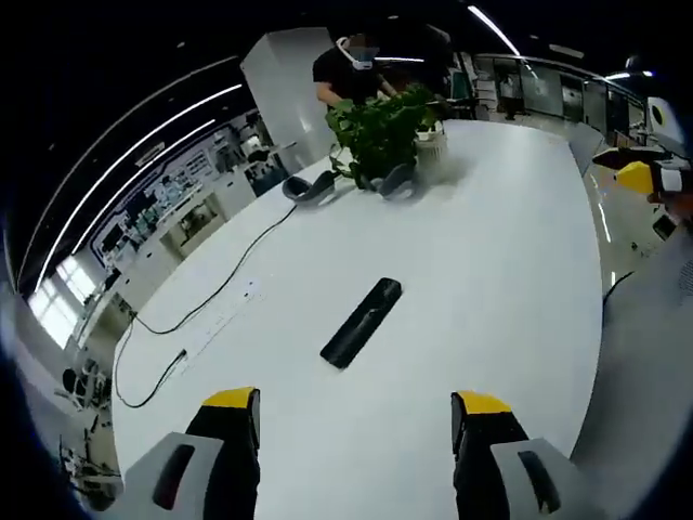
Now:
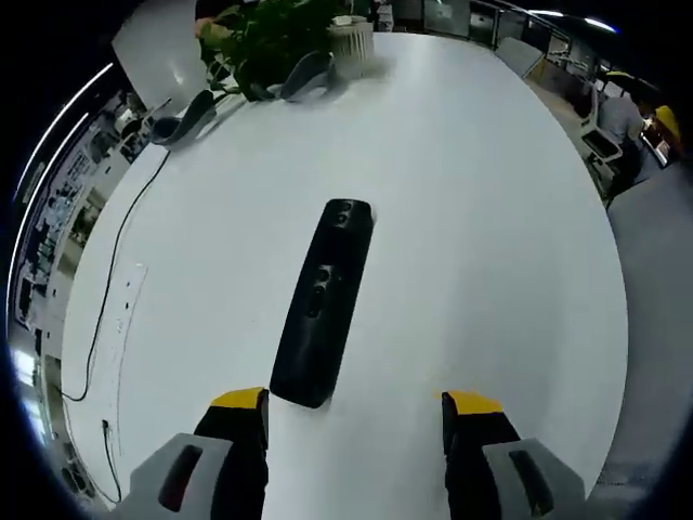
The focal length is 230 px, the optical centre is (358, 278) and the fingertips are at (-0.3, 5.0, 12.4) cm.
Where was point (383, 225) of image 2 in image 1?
[410, 296]
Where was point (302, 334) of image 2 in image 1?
[347, 335]
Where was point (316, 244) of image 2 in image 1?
[367, 298]
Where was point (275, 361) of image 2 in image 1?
[329, 344]
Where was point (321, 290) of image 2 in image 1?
[363, 319]
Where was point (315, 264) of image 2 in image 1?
[365, 307]
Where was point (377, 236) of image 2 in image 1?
[401, 301]
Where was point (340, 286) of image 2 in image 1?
[373, 320]
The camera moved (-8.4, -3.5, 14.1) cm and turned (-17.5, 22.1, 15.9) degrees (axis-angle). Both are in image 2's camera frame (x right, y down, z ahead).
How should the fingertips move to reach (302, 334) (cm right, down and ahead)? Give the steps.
In image 1: (347, 335)
Lens distortion: small
With the camera's turn undone = (347, 335) rotated by (17.5, -22.1, -15.9) degrees = (262, 279)
Shift in y = 279 - 334 = -55 px
Pixels from centre = 279 - 278 = 1 px
Depth = (focal length * move down - pixels from centre * move ahead) / shift = (230 * (-3.5) - 1 * 14.1) / (-55) = (-805 - 14.1) / (-55) = -819.1 / (-55) = 14.9 cm
Right of the camera: about -3.8 cm
Down from the camera: about 3.8 cm
Offset = (right, down, depth) - fingertips = (-3.8, 3.8, 14.9) - (-0.3, 5.0, 12.4) = (-3.5, -1.2, 2.5) cm
Between the fingers? no
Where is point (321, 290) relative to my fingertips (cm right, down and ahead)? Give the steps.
In image 1: (363, 319)
Lens distortion: small
With the camera's turn undone = (363, 319) rotated by (17.5, -22.1, -15.9) degrees = (273, 258)
Shift in x = 273 - 321 = -48 px
Pixels from centre = 273 - 358 = -85 px
Depth = (focal length * move right - pixels from centre * move ahead) / shift = (230 * (-8.4) - (-85) * 14.1) / (-48) = (-1932 - (-1198.5)) / (-48) = -733.5 / (-48) = 15.3 cm
Right of the camera = (x - centre x) * depth / focal length = (321 - 358) * 15.3 / 230 = -2.5 cm
Down from the camera = (y - centre y) * depth / focal length = (290 - 278) * 15.3 / 230 = 0.8 cm
Offset = (right, down, depth) - fingertips = (-2.5, 0.8, 15.3) - (-0.3, 5.0, 12.4) = (-2.2, -4.2, 2.9) cm
Between the fingers? no
